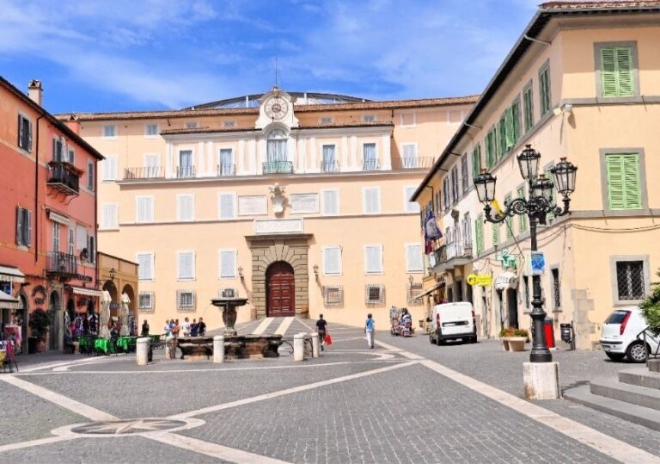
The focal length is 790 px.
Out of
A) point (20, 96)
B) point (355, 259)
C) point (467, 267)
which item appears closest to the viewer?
point (20, 96)

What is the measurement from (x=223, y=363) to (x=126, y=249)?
111ft

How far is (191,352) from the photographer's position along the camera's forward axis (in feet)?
85.3

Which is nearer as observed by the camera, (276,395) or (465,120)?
(276,395)

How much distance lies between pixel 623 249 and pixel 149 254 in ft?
125

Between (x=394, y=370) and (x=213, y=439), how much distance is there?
1018cm

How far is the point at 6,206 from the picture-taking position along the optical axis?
2950 cm

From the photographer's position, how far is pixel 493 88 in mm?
30234

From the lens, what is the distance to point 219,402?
12922mm

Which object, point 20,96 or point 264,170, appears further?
point 264,170

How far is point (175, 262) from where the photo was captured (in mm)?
54625

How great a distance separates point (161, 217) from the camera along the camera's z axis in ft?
181

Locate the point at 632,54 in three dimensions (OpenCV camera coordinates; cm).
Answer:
(899, -526, 2345)

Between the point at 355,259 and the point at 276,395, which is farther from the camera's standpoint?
the point at 355,259

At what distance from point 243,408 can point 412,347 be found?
19231 millimetres

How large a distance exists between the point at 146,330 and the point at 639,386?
3338 centimetres

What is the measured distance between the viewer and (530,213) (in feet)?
44.7

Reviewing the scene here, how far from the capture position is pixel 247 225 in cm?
5525

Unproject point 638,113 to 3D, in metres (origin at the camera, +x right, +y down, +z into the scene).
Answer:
(9.12, -3.51, 23.38)

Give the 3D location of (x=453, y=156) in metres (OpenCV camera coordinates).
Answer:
(6.43, -3.94, 41.19)

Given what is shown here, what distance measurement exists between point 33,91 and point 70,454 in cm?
3216

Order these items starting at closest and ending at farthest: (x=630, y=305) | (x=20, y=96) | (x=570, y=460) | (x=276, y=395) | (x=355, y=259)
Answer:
1. (x=570, y=460)
2. (x=276, y=395)
3. (x=630, y=305)
4. (x=20, y=96)
5. (x=355, y=259)

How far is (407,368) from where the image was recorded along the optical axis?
19.2 meters
